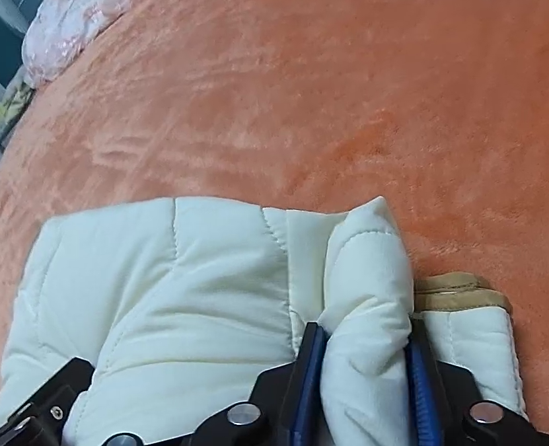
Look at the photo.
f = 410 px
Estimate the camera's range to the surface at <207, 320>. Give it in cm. approx. 13.1 centimeters
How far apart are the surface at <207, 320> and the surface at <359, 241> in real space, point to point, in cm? approx. 5.6 centimeters
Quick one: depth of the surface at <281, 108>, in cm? approx. 23.9 centimeters
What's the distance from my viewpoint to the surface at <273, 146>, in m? approx. 0.221 meters
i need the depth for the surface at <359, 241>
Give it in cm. approx. 12.3 centimeters
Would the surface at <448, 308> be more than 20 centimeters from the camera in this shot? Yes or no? no
